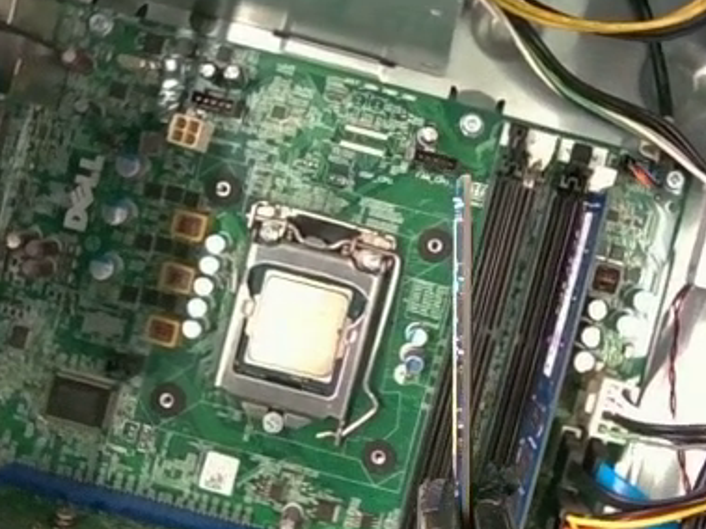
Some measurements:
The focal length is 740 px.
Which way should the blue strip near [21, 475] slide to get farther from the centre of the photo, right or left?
left
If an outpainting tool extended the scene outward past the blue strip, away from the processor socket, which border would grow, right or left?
left
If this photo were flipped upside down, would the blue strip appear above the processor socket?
yes
